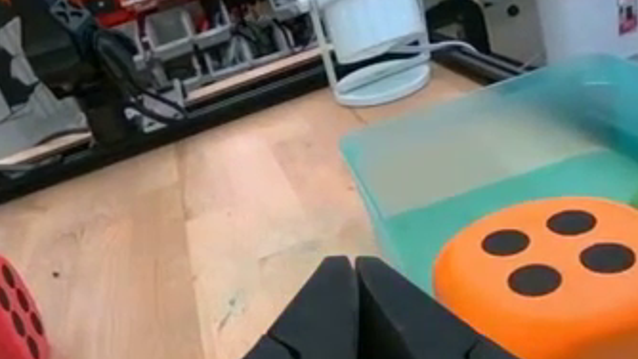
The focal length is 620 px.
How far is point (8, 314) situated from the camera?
1.176 ft

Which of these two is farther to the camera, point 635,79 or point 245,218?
point 245,218

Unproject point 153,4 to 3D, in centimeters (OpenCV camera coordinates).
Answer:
(-60.8, -64.0, 232.3)

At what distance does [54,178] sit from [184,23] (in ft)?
5.760

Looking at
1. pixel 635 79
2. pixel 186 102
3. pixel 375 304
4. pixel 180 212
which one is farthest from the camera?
pixel 186 102

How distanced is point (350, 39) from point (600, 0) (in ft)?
6.963

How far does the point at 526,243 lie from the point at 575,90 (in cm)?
22.2

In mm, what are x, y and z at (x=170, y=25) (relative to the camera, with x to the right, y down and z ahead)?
(-555, -574, 2372)

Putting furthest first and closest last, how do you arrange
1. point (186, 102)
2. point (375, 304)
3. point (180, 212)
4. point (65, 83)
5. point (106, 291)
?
1. point (186, 102)
2. point (65, 83)
3. point (180, 212)
4. point (106, 291)
5. point (375, 304)

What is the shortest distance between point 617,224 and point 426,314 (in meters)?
0.185

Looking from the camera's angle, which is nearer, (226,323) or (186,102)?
(226,323)

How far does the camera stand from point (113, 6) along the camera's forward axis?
7.624 feet

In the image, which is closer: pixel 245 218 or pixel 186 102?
pixel 245 218

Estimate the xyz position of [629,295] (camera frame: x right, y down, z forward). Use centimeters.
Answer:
(10.1, 3.8, 21.2)

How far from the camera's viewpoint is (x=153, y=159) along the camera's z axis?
703mm

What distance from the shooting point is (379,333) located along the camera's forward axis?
0.086 metres

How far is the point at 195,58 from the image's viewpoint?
238.3 cm

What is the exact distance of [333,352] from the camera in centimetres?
7.3

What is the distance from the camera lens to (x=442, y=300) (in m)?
0.251

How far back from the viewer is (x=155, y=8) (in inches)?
92.16

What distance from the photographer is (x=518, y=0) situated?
3736 millimetres

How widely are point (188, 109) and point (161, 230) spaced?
266mm

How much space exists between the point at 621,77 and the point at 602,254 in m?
0.228
